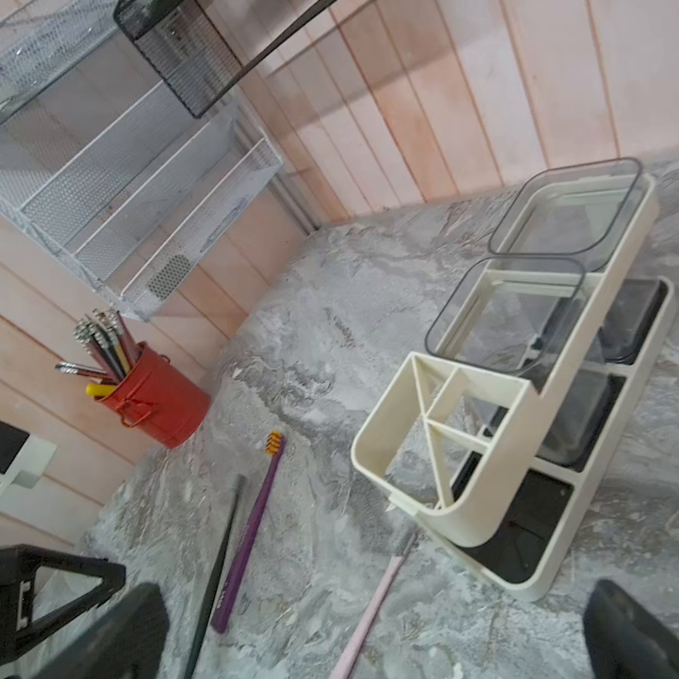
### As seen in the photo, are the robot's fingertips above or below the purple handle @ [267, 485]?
Below

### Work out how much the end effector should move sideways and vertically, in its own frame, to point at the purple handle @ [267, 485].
120 mm left / 227 mm down

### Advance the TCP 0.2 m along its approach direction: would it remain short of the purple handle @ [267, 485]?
Yep

